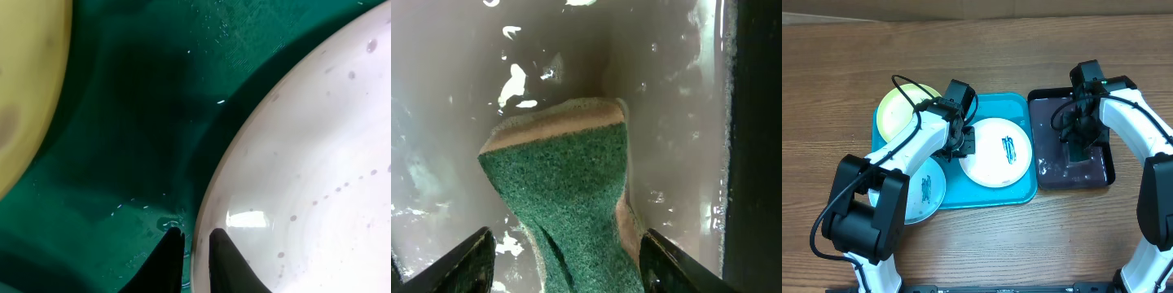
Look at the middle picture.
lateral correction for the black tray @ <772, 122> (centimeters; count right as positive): 7
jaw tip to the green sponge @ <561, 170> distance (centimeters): 3
